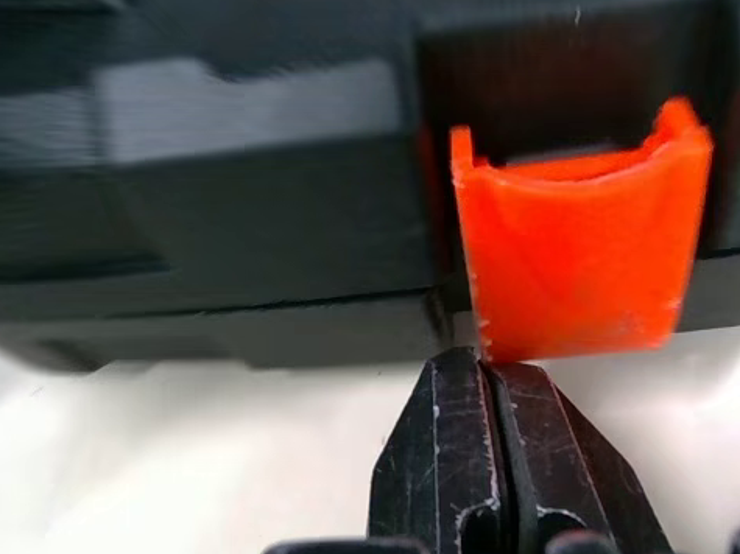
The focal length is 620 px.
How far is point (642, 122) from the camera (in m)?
0.08
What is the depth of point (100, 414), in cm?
13.0
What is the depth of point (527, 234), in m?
0.08
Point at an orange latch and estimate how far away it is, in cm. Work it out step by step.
Pixel: (580, 243)
Edges: (465, 249), (700, 218)
Apparent size = √((700 − 465)² + (249 − 218)²) = 237 px
True size ≈ 2.9 cm
Distance = focal length × true size ÷ apparent size = 620 × 2.9 ÷ 237 = 7.6 cm
